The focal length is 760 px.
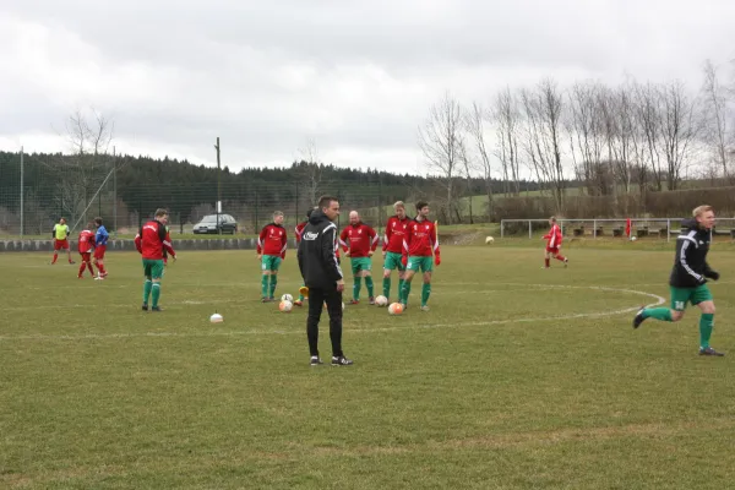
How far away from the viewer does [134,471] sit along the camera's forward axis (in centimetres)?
523

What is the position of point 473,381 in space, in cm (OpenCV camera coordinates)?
(111, 143, 791)

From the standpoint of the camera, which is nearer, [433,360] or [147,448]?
[147,448]

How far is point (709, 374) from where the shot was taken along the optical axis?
325 inches

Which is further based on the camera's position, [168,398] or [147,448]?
[168,398]

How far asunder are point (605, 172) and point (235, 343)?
5703 centimetres

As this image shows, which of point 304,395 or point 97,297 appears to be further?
point 97,297

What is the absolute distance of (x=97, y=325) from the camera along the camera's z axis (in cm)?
1280

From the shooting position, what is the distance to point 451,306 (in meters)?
15.2

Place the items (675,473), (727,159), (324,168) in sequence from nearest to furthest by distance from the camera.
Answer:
1. (675,473)
2. (727,159)
3. (324,168)

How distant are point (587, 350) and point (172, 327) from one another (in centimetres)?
659

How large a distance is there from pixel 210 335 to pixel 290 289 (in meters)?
8.57

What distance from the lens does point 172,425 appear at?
20.8 ft

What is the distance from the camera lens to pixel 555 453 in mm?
5516

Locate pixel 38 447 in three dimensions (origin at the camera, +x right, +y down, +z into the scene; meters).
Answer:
(-2.49, 1.53, 5.74)

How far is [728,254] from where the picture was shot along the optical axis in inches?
1348

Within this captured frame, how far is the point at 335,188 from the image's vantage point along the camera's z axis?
60.8m

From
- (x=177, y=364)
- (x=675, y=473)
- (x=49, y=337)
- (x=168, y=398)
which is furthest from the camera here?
(x=49, y=337)

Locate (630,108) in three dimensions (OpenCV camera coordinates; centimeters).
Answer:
(2127, -1106, 6141)

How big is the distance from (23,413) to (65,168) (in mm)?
50764

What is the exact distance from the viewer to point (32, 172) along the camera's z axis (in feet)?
175

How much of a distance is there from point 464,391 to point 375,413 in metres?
1.19

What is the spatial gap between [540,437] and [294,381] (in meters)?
3.03
